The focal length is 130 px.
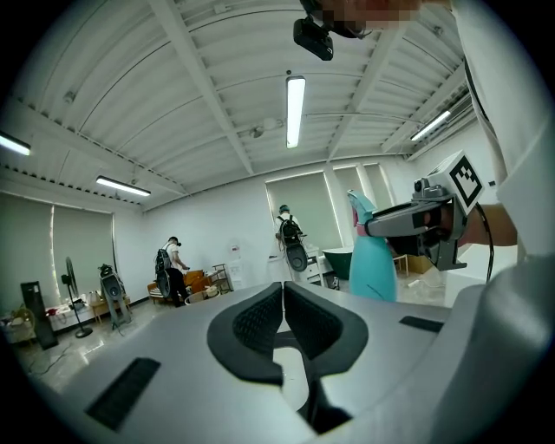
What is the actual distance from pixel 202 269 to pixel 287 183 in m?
3.02

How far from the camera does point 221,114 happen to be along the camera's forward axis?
47.68 inches

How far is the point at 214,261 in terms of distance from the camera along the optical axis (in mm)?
2863

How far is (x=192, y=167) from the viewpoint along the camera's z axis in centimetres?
231.5

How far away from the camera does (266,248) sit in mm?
2888

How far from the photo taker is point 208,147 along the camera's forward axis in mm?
1932

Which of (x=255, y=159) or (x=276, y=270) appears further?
(x=255, y=159)

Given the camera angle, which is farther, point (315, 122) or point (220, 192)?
point (220, 192)

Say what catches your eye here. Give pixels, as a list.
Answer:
- bottle (375, 264)

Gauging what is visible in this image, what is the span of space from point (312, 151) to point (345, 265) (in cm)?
259.0

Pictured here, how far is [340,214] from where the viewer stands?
303.8 cm

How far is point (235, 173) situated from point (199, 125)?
1543 mm

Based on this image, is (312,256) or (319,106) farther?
(312,256)

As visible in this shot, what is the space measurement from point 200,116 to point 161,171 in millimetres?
1568

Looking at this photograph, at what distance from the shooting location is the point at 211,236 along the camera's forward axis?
294.3 centimetres

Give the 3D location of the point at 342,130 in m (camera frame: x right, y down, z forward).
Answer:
(1.178, -1.661, 2.008)

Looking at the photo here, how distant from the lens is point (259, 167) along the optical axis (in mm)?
2915

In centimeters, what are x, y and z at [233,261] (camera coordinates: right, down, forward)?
(-93.2, 86.8, 255.9)
